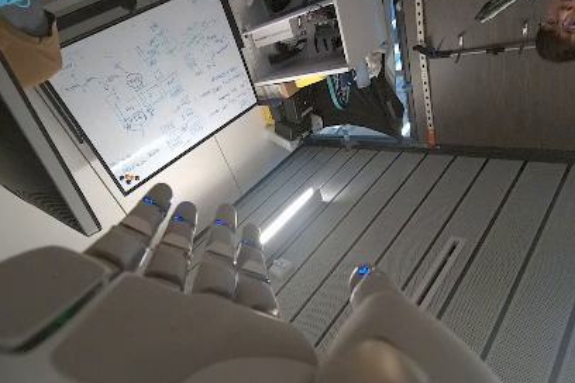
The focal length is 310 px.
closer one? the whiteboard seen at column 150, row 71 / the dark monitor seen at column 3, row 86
dark monitor

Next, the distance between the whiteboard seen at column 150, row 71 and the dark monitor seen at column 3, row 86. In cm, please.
161.0

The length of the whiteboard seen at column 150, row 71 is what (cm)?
106.9

